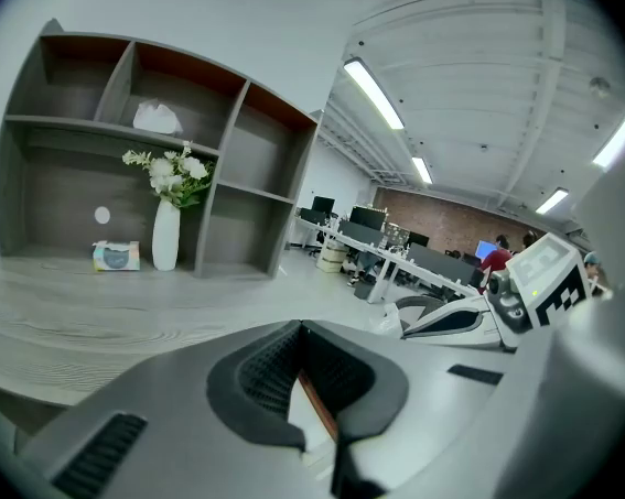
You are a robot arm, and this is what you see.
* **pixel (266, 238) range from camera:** 61.4 centimetres
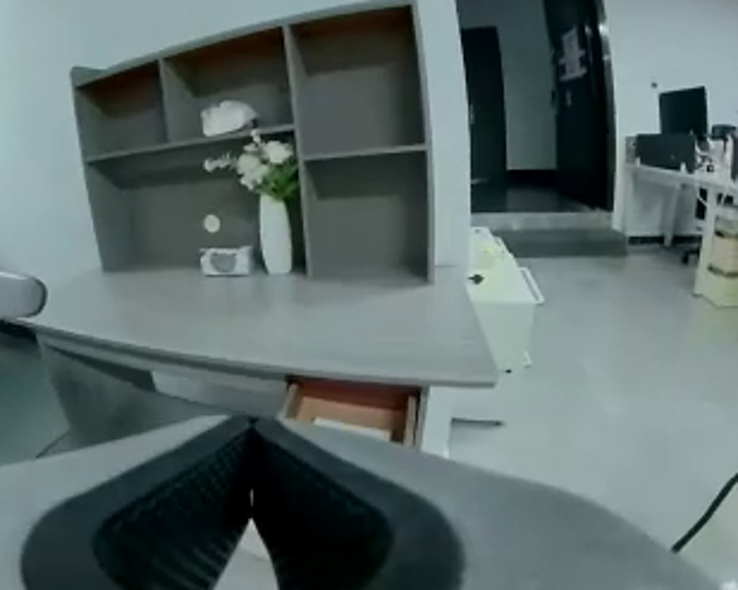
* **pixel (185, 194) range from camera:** 85.4 centimetres
